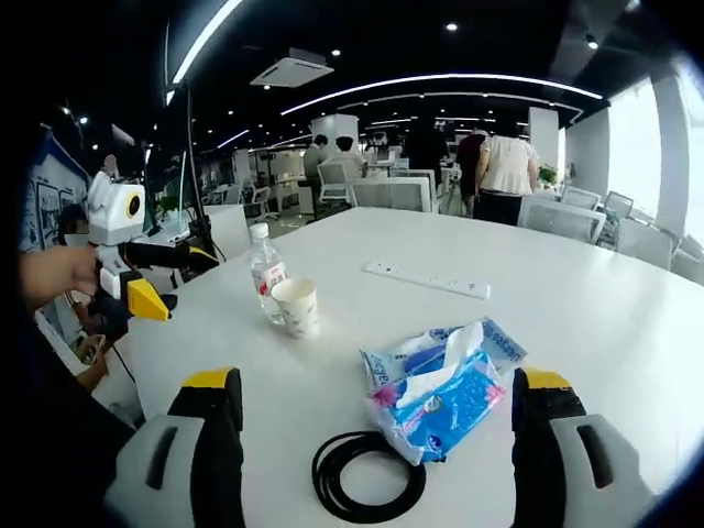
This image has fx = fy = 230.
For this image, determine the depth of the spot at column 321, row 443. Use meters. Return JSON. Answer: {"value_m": 0.20}
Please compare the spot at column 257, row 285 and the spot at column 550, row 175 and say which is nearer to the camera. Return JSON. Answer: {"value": "spot at column 257, row 285"}
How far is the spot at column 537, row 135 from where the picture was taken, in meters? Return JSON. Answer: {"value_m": 3.71}
